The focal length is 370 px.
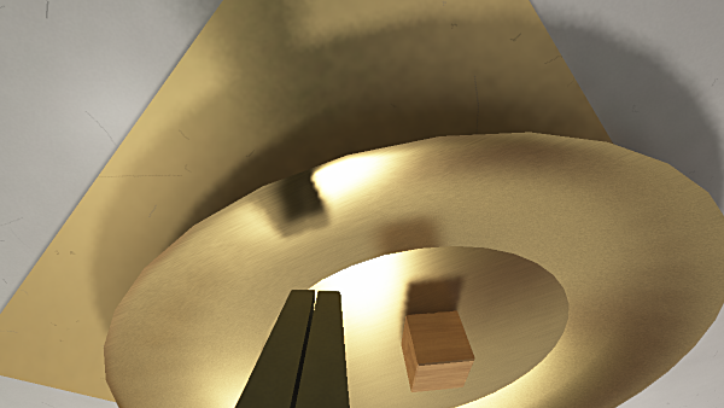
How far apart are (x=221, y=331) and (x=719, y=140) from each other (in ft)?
0.65

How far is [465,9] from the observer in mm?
92

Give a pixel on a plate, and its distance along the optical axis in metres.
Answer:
(439, 232), 0.129 metres

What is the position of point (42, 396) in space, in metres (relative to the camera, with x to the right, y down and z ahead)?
(-0.158, 0.095, 0.181)

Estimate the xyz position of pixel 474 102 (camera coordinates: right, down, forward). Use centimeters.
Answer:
(3.3, -3.0, 10.8)

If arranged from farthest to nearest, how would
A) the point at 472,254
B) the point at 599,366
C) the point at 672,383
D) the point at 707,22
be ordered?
the point at 672,383
the point at 599,366
the point at 472,254
the point at 707,22

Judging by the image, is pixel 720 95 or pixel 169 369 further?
pixel 169 369

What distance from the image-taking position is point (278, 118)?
4.10 inches

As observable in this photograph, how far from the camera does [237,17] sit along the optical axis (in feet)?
0.29

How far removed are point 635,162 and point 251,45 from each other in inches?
4.26

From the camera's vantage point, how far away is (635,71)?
0.355ft

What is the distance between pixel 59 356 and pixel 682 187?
247 millimetres

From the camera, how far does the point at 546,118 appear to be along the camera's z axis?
0.11 metres

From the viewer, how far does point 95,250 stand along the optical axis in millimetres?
127

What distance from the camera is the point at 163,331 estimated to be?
132 mm

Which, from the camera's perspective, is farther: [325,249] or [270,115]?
[325,249]

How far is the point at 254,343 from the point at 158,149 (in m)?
0.10

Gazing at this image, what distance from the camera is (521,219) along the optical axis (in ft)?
0.41

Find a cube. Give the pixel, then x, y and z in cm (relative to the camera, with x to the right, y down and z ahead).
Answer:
(436, 351), at (3.0, 6.0, 15.0)
